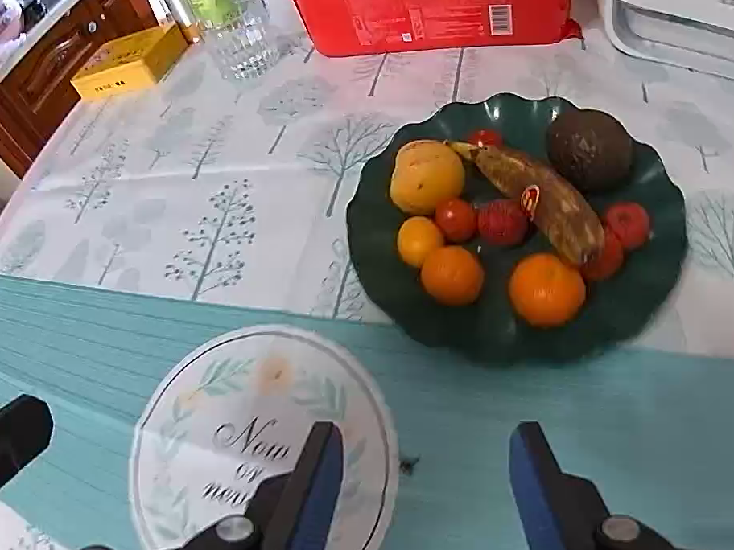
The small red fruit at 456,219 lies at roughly 33.2 cm from the camera.
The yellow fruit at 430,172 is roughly 5.0 cm across.
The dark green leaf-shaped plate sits 30.8 cm from the camera.
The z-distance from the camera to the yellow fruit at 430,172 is 32.8 cm.
